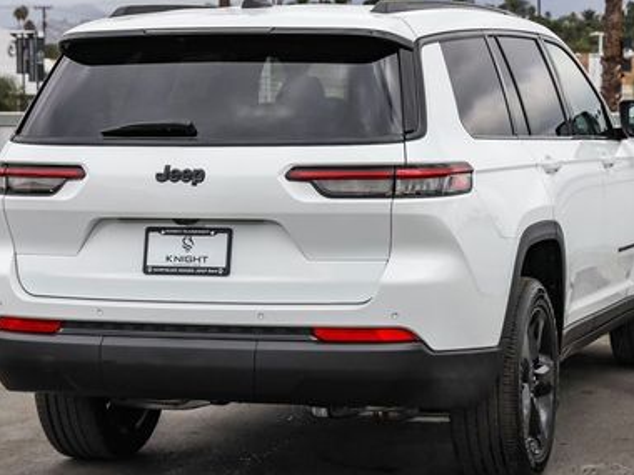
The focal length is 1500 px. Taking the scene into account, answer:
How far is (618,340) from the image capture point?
8.99 m

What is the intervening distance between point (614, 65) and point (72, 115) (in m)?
20.2

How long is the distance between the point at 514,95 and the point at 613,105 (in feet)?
60.7

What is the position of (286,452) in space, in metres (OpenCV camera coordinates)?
(-0.14, 1.01, 7.04)

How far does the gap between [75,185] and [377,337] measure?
1278 mm

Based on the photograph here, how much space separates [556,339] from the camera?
6.48m

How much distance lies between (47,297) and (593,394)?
3.72m

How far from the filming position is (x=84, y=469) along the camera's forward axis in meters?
6.73

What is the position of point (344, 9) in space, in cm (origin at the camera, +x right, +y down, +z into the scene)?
(11, -92, 600)

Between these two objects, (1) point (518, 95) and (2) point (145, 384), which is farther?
(1) point (518, 95)

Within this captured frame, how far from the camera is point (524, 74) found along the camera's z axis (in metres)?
6.87

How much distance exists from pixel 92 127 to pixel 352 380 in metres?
1.40

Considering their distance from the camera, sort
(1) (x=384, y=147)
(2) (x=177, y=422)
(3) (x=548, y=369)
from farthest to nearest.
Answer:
1. (2) (x=177, y=422)
2. (3) (x=548, y=369)
3. (1) (x=384, y=147)

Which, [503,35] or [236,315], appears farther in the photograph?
[503,35]

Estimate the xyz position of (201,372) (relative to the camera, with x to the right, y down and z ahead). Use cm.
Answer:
(-42, 49, 544)

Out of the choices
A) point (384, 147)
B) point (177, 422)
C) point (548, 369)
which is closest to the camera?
point (384, 147)

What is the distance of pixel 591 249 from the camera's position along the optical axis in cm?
711

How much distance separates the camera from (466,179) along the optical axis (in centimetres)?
549

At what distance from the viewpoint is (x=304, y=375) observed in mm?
5357

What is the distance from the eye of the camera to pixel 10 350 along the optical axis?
575 centimetres

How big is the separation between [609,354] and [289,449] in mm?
3233

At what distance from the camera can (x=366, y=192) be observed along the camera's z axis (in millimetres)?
5305
